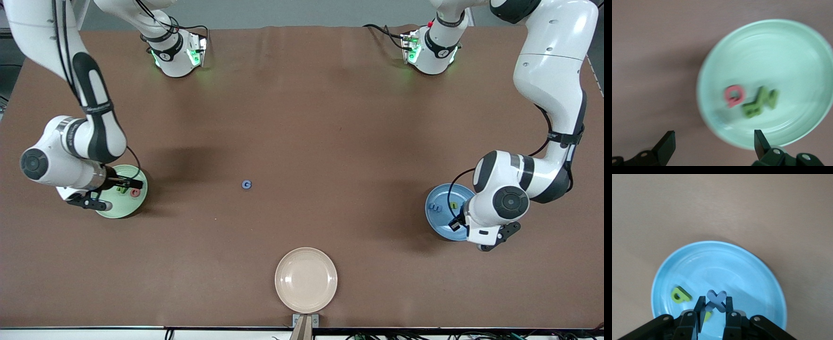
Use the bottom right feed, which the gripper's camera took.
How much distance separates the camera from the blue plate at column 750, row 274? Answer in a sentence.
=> In camera coordinates, the blue plate at column 750, row 274 has a depth of 19.0 centimetres.
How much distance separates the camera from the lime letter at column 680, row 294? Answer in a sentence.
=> In camera coordinates, the lime letter at column 680, row 294 has a depth of 21.5 centimetres.
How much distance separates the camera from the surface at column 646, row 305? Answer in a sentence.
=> In camera coordinates, the surface at column 646, row 305 has a depth of 24.8 centimetres.
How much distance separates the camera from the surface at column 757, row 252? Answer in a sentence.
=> In camera coordinates, the surface at column 757, row 252 has a depth of 19.3 centimetres.
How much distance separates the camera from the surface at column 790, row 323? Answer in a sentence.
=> In camera coordinates, the surface at column 790, row 323 has a depth of 19.7 centimetres.
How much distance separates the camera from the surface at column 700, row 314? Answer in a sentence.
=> In camera coordinates, the surface at column 700, row 314 has a depth of 12.6 centimetres.
